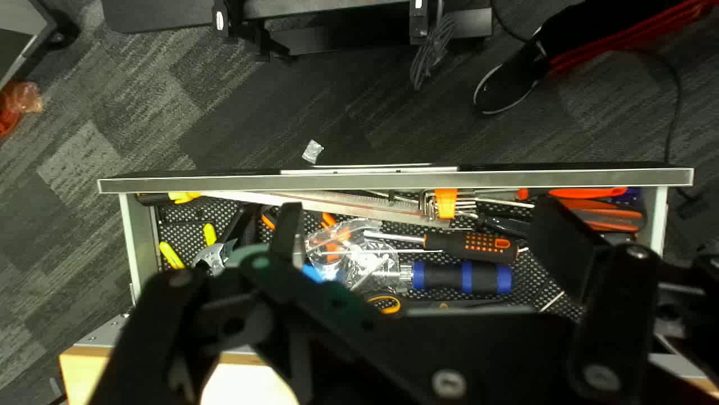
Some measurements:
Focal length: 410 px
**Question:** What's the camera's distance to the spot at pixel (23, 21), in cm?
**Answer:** 128.2 cm

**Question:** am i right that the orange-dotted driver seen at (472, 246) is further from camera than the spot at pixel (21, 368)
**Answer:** no

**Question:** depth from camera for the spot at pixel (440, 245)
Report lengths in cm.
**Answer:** 53.4 cm

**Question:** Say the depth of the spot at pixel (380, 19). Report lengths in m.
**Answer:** 1.224 m

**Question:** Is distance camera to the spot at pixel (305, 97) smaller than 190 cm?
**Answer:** yes

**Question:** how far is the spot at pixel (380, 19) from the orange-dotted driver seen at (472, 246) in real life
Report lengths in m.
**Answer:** 0.925 m

